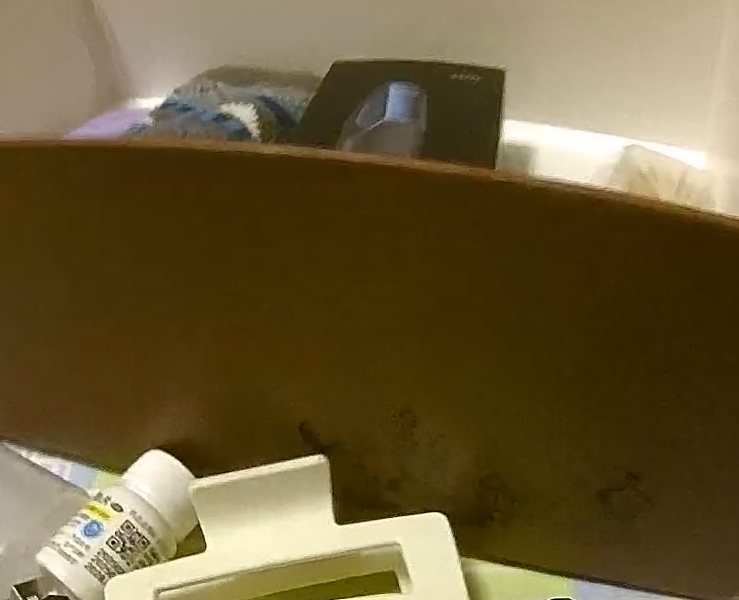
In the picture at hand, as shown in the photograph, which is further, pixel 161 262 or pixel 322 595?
pixel 322 595

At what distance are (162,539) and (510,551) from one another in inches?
3.67

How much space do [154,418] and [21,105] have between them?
23.8cm

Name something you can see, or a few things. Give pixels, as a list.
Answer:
- white hair clip [300,596]

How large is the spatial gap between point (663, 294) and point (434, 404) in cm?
5.6

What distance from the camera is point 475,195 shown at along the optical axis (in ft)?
0.398

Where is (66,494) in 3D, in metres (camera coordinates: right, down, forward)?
(-0.087, 0.054, 0.198)

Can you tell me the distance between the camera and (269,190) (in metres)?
0.132

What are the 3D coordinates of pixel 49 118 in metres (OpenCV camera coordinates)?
(-0.169, -0.103, 0.371)

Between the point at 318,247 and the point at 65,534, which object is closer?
the point at 318,247

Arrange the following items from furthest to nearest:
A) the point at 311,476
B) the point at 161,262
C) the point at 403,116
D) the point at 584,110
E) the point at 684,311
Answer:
1. the point at 584,110
2. the point at 403,116
3. the point at 311,476
4. the point at 161,262
5. the point at 684,311

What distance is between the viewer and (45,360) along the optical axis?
189 millimetres

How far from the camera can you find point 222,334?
6.37 inches

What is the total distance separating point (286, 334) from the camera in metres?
0.156

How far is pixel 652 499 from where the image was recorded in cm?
15.8

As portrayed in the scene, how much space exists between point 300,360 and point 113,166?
57mm

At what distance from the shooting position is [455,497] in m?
0.179

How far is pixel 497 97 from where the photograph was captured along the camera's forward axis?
298 mm
